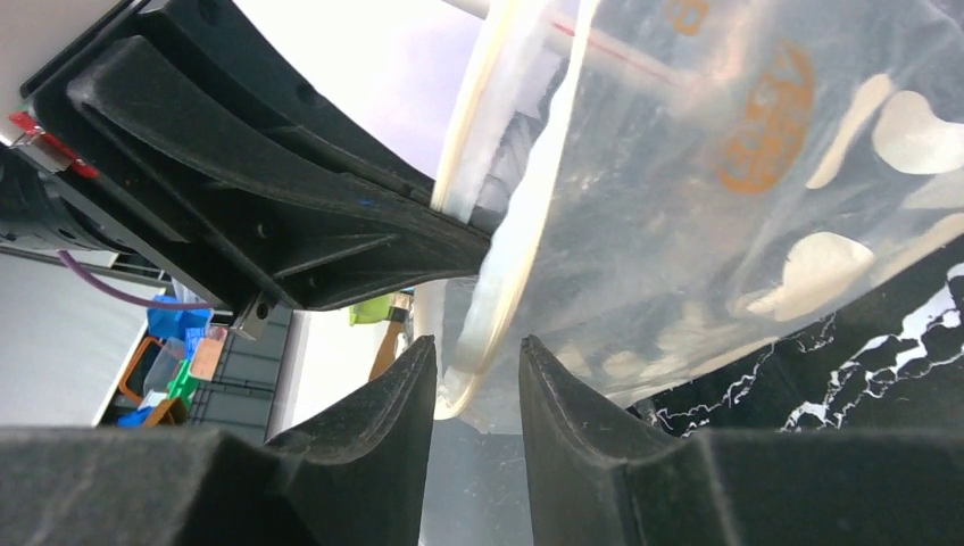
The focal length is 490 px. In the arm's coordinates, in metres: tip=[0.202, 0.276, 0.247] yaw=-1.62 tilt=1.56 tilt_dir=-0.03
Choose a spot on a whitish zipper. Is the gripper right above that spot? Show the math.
Whitish zipper: pixel (499, 251)
Spot straight below the gripper: (472, 340)
Offset right in the image ≈ 0.020 m
Offset up in the image ≈ 0.020 m
Image right, in the arm's axes = (cos(yaw), sin(yaw)) = (cos(-1.62), sin(-1.62)) = (-0.049, -0.999)
Image up, in the arm's axes = (-sin(yaw), cos(yaw)) = (0.999, -0.049)
Move = offset right × image right + offset up × image up = 0.020 × (-0.049, -0.999) + 0.020 × (0.999, -0.049) = (0.019, -0.021) m
New position = tip + move = (0.202, 0.276) + (0.019, -0.021) = (0.221, 0.255) m
Distance to move = √(0.019² + (-0.021)²) = 0.028 m
Lined up (within 0.02 m)? 0.028 ≥ 0.02, so no
